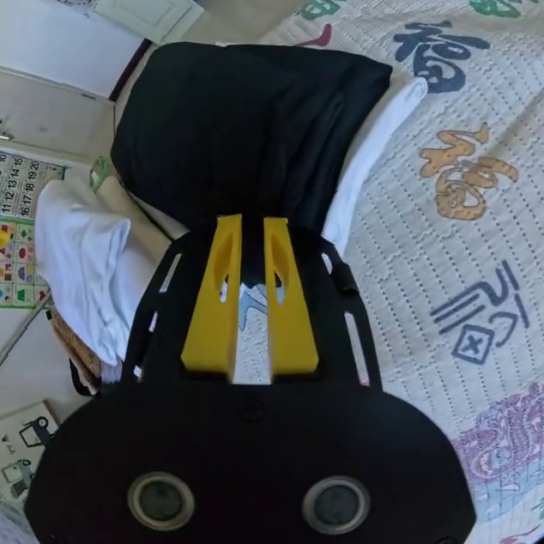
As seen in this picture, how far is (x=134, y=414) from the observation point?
0.05m

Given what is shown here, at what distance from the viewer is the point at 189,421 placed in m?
0.05

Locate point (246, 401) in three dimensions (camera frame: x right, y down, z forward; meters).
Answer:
(-0.005, 0.030, 0.053)

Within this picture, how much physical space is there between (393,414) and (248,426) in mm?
34

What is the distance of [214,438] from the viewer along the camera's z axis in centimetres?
4.6

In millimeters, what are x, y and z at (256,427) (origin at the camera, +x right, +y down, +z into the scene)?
(-3, 35, 48)

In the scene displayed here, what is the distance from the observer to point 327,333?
0.07m

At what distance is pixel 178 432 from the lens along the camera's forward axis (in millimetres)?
45

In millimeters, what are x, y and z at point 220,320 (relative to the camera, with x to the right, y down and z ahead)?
(-16, 15, 73)

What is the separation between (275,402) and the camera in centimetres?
5.2

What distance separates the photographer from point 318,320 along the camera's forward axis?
7.5 cm

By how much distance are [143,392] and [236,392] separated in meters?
0.02

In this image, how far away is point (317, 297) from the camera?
0.08 m

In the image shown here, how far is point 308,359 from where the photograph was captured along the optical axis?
0.07m
